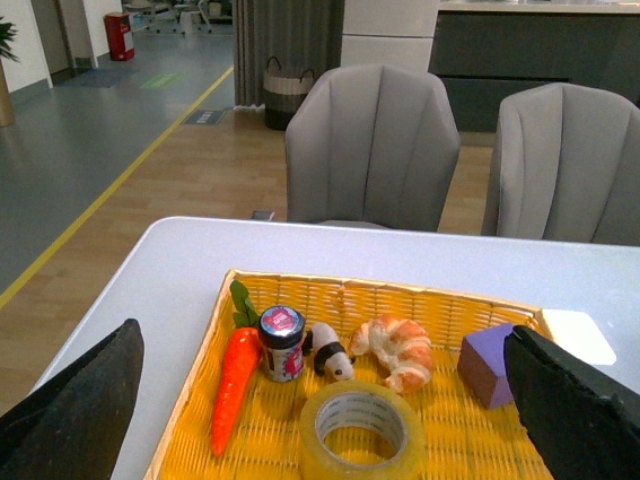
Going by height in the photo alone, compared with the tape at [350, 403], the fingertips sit higher.
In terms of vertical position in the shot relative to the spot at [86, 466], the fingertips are further up.
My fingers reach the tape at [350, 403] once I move 2.5 inches to the right, 11.2 inches down and 8.8 inches forward.
